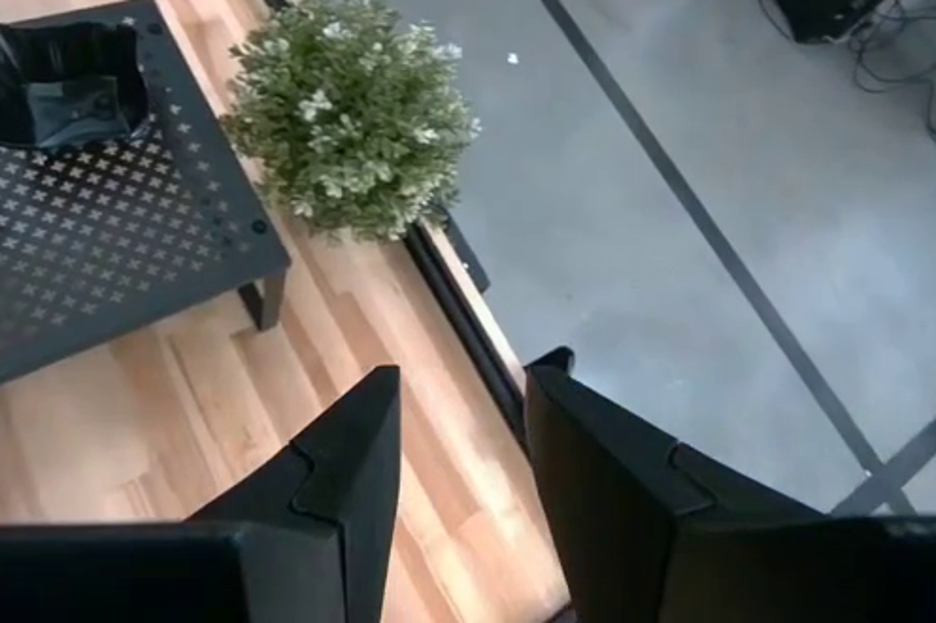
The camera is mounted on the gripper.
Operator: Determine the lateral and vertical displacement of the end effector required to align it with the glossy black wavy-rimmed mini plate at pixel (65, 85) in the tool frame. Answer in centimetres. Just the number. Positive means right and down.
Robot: [-23.6, -3.8]
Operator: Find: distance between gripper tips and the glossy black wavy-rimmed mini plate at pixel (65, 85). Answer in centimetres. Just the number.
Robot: 39.6
